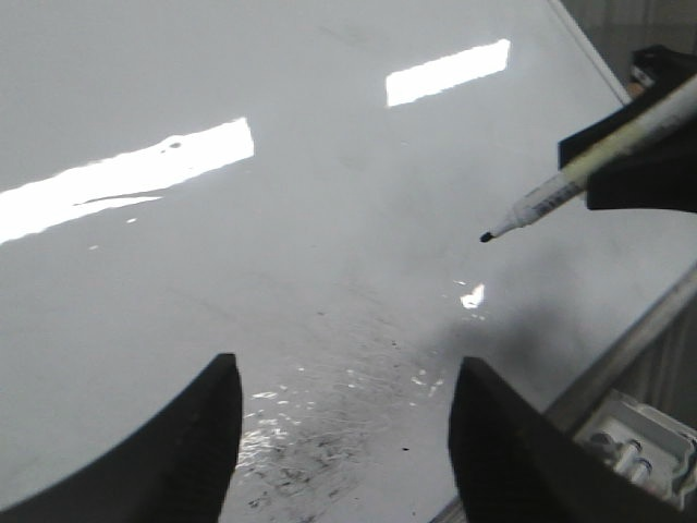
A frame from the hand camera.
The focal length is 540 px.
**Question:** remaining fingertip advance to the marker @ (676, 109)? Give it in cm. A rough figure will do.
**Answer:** 17 cm from the fingertips.

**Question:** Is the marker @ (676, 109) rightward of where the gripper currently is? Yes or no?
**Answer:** yes

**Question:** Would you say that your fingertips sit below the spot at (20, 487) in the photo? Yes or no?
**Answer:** No.

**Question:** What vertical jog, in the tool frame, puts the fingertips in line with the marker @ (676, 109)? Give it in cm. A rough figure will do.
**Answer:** Move the gripper 4 cm up.

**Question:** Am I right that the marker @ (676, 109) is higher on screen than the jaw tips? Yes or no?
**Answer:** Yes.

